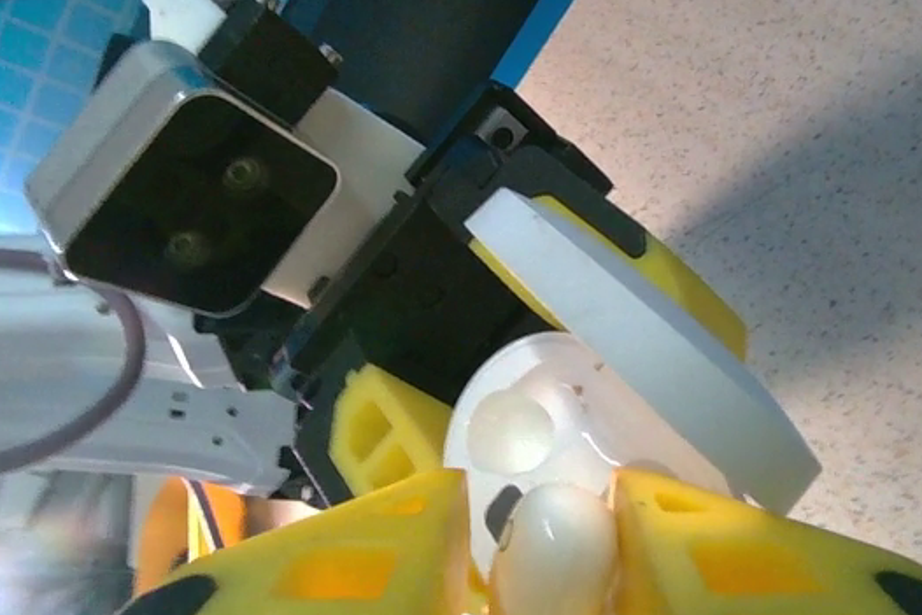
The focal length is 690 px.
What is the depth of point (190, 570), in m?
0.065
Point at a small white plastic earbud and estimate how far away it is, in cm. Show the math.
Pixel: (556, 556)
Opposite edges: (496, 554), (610, 585)
Size in pixels = sqrt((610 - 496)**2 + (585 - 554)**2) = 118 px
True size ~ 1.4 cm
Depth = focal length * true size / size in pixels = 690 * 1.4 / 118 = 8.2 cm
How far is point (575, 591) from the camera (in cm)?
7.7
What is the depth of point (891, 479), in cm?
29.7
